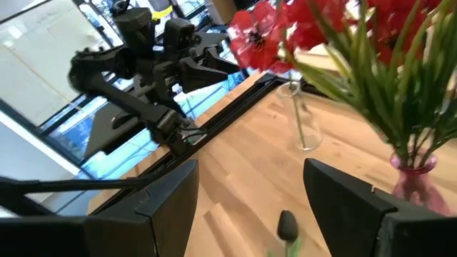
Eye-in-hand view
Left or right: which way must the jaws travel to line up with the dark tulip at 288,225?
right
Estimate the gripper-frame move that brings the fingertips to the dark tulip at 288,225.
0.074 m right, 0.209 m down, 0.185 m forward
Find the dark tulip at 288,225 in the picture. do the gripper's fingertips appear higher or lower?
Higher
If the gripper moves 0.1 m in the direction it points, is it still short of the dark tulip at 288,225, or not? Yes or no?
Yes
